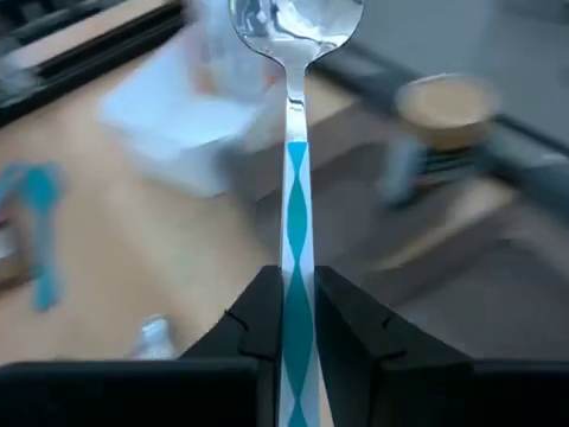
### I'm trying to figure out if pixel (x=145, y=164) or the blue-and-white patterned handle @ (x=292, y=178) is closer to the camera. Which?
blue-and-white patterned handle @ (x=292, y=178)

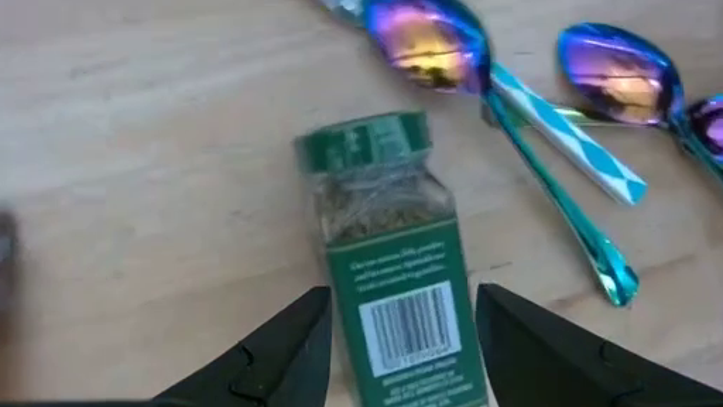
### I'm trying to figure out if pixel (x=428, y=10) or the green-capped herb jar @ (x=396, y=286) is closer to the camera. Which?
green-capped herb jar @ (x=396, y=286)

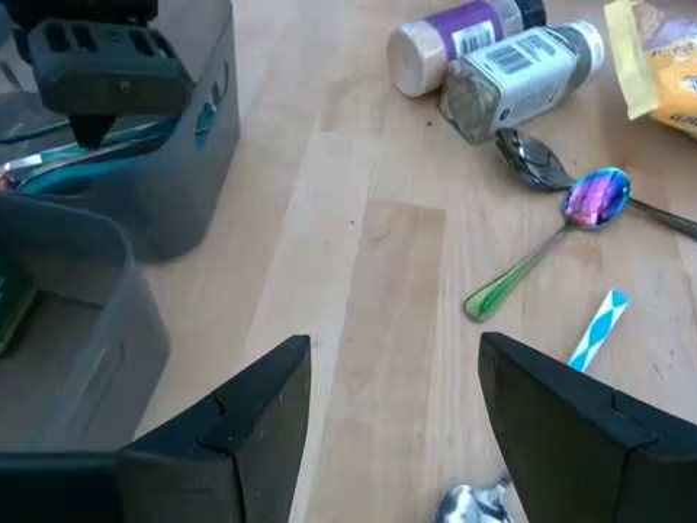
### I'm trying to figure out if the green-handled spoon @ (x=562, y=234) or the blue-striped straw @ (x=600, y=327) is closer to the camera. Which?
blue-striped straw

